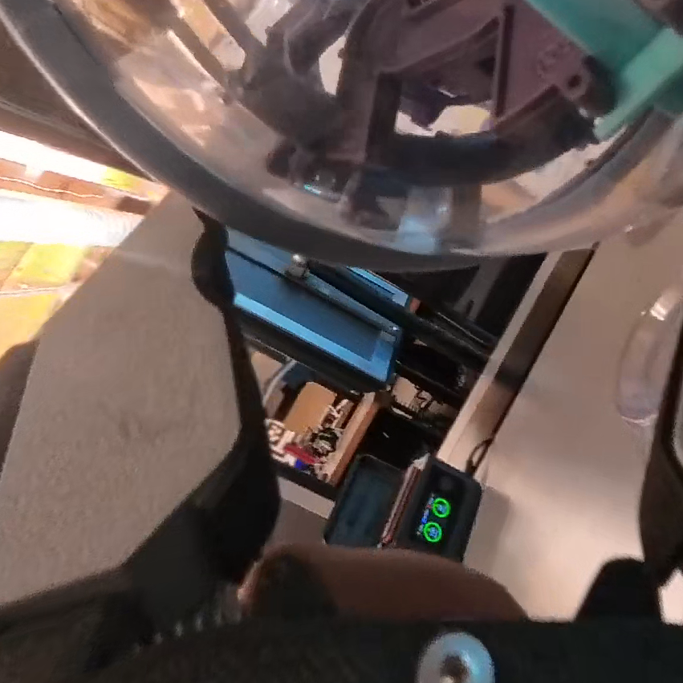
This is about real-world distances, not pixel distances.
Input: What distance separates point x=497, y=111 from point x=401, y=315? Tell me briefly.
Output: About 72.4 cm.
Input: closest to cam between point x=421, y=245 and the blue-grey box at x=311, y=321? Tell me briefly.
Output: Looks like point x=421, y=245.
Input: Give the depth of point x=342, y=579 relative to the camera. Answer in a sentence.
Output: Its depth is about 10.6 cm.
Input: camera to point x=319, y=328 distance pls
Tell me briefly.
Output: Depth: 76.0 cm.
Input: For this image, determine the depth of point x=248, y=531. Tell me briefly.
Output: Estimated at 8.1 cm.
